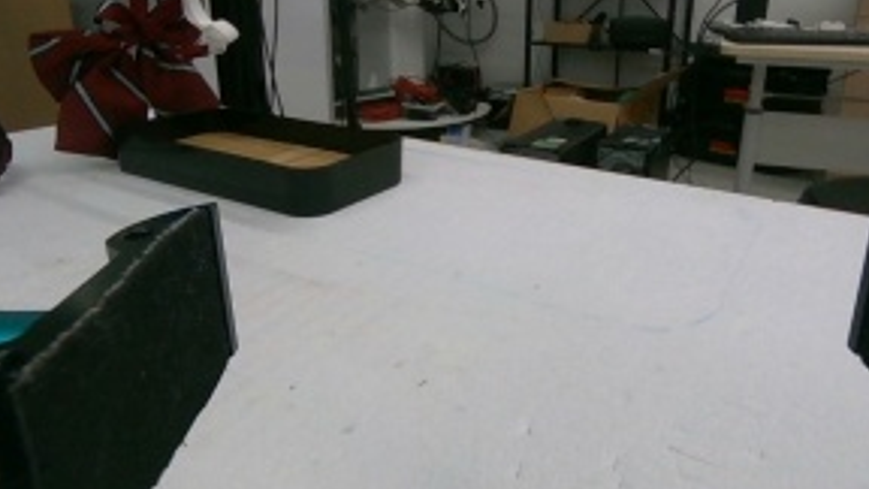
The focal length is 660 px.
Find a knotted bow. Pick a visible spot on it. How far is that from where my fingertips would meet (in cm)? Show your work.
Where the fingertips would meet: at (522, 239), depth: about 11.2 cm
Knotted bow: at (116, 73), depth: about 46.8 cm
Ahead = object depth - fingertip depth = 46.8 - 11.2 = 35.6 cm
Right of the fingertips: about -26.3 cm
Down from the fingertips: about -9.7 cm
Distance = sqrt(ahead^2 + right^2 + down^2) = sqrt(35.6^2 + (-26.3)^2 + (-9.7)^2) = 45.3 cm
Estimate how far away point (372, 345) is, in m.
0.252
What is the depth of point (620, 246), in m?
0.347
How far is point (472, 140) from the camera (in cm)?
304.4
